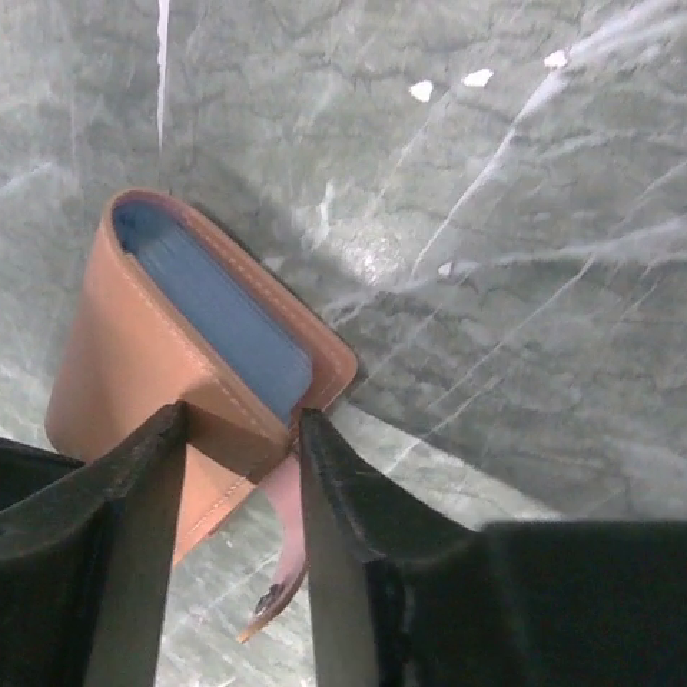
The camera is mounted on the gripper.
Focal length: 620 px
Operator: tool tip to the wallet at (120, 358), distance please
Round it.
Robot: Roughly 4 cm.
